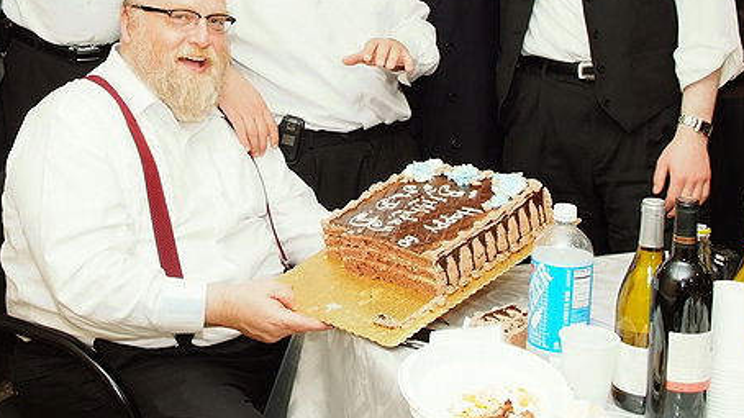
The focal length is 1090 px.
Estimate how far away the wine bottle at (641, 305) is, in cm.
151.6
